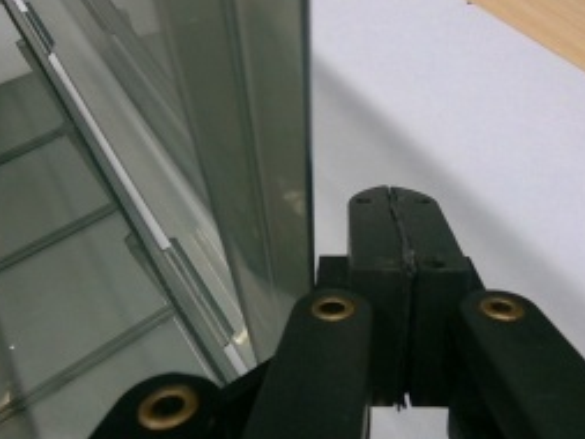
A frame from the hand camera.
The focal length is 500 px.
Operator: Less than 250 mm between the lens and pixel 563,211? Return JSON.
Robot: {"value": true}
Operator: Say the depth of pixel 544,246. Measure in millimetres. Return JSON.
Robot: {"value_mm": 161}
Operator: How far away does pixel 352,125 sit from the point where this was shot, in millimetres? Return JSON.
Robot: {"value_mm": 199}
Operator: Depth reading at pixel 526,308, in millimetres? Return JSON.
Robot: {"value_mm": 69}
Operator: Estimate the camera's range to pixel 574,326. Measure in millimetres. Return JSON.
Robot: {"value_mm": 145}
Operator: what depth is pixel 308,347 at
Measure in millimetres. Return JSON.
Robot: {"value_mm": 64}
